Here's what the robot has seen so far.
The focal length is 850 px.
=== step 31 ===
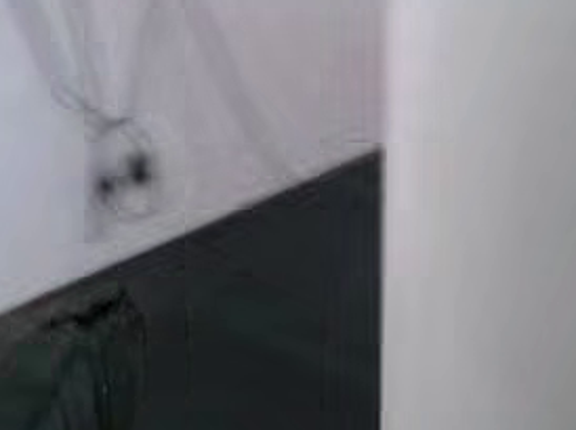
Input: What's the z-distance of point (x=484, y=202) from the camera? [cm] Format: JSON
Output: {"result_cm": 5.4}
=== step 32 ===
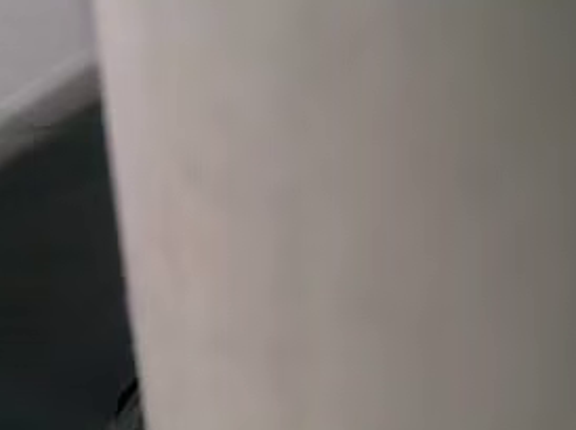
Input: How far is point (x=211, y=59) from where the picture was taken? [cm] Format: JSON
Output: {"result_cm": 4.9}
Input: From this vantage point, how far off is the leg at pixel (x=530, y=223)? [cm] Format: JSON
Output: {"result_cm": 4.5}
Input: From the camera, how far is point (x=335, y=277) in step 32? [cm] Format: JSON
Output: {"result_cm": 5.0}
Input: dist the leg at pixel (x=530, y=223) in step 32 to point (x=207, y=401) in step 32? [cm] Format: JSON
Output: {"result_cm": 2.6}
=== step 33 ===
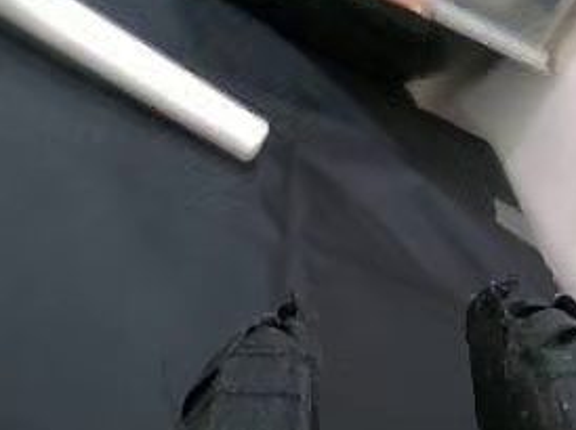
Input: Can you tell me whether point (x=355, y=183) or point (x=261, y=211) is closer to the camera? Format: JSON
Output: {"result": "point (x=261, y=211)"}
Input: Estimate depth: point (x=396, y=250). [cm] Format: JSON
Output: {"result_cm": 45.1}
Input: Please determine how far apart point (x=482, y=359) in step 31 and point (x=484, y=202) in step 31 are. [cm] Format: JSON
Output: {"result_cm": 1.1}
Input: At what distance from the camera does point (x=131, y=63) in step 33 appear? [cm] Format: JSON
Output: {"result_cm": 43.1}
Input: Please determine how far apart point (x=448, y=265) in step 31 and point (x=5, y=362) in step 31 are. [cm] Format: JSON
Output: {"result_cm": 4.8}
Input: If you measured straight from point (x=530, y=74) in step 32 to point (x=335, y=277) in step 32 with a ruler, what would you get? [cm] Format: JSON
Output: {"result_cm": 1.6}
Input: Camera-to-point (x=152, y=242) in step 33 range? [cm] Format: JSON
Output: {"result_cm": 35.3}
